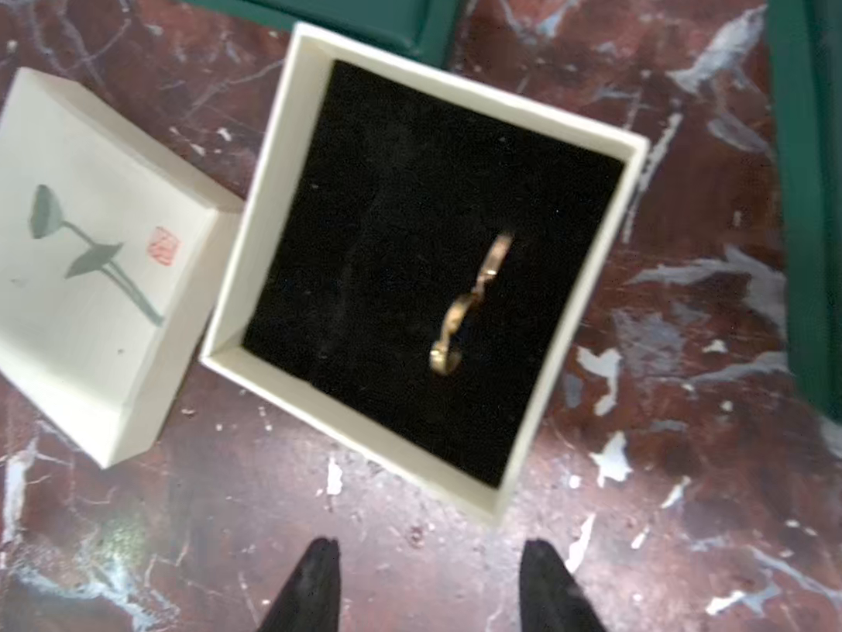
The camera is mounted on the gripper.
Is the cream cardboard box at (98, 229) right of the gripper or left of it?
My answer: left.

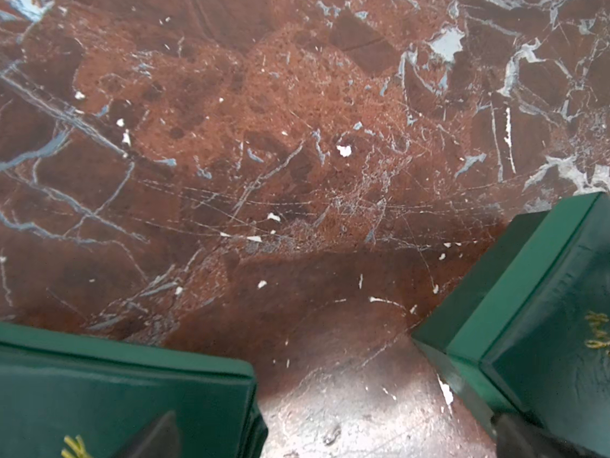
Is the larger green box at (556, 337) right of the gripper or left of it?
My answer: right.

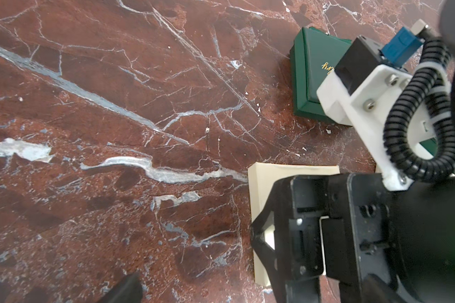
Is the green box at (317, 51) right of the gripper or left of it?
My answer: right.

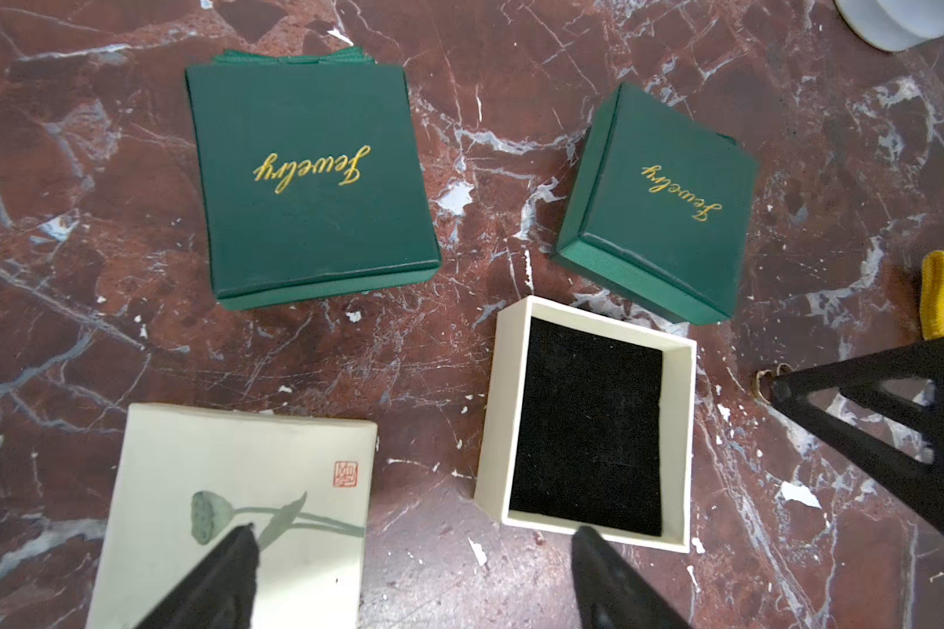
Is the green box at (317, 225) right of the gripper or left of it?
My answer: left.

